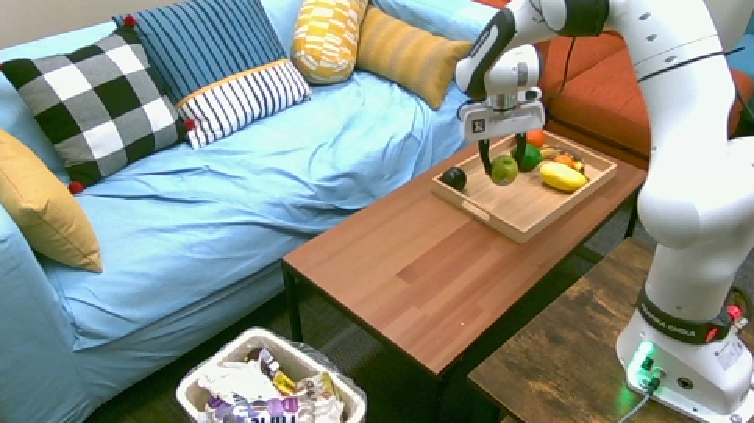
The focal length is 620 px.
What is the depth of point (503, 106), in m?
1.37
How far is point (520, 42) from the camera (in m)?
1.10
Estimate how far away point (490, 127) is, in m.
1.41
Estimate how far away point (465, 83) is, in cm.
124.5
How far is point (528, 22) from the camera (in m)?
1.07
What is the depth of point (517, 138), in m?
1.45
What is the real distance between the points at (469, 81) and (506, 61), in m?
0.09
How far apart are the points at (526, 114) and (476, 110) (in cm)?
12.3
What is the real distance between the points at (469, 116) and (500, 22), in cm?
31.3
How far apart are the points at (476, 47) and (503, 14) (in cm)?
10.7
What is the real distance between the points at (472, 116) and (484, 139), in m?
0.07
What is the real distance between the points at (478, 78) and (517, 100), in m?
0.19
